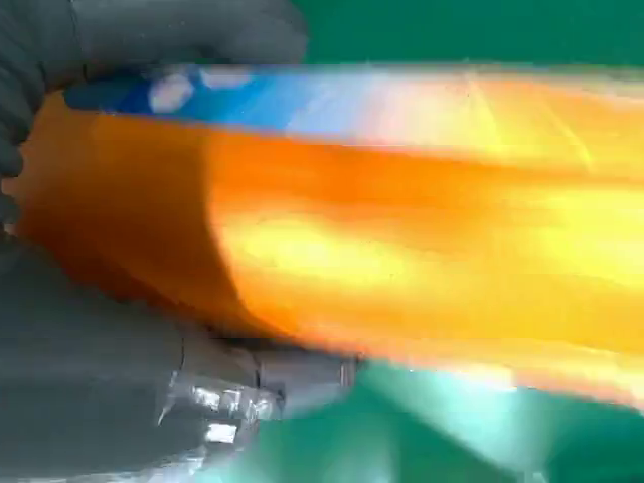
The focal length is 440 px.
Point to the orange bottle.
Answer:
(452, 242)

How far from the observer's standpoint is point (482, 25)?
0.151 metres

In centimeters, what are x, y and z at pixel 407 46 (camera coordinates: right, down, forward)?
(3.0, -6.9, 15.5)

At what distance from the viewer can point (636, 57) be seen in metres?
0.154

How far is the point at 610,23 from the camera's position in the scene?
0.490ft

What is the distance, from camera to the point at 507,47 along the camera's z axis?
15.4 centimetres

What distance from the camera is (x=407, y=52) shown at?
0.511ft

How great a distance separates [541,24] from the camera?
0.150 meters

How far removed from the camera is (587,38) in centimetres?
15.2

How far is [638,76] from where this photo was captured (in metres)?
0.157
